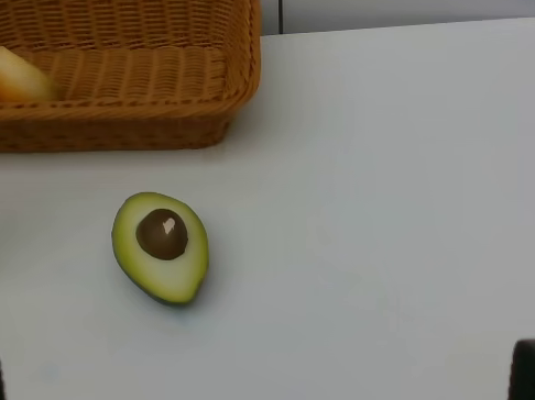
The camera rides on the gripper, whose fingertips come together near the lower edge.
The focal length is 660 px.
**Tell me how far into the scene the halved avocado @ x=162, y=246 sits, measured from the camera.**
0.440 metres.

**What's the sideways correction so the jaws line up with the halved avocado @ x=162, y=246?**
0.051 metres left.

